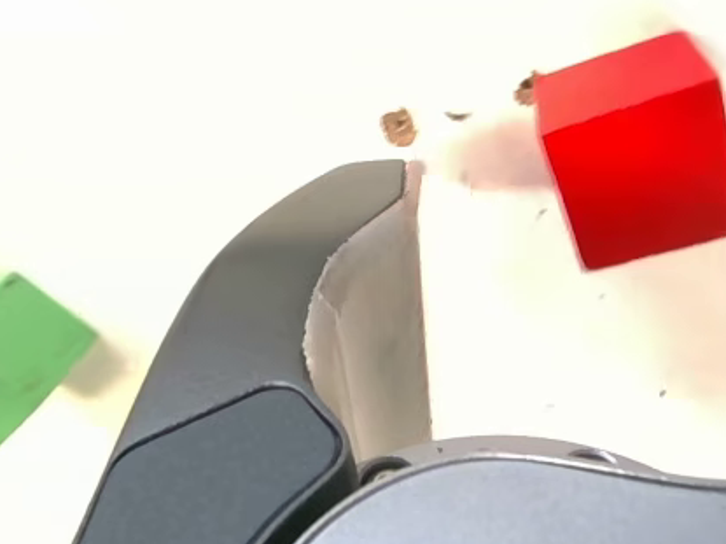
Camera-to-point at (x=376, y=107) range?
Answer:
7.8 in
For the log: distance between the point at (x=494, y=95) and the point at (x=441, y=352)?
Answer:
3.8 in
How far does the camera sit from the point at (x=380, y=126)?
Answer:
7.9 in
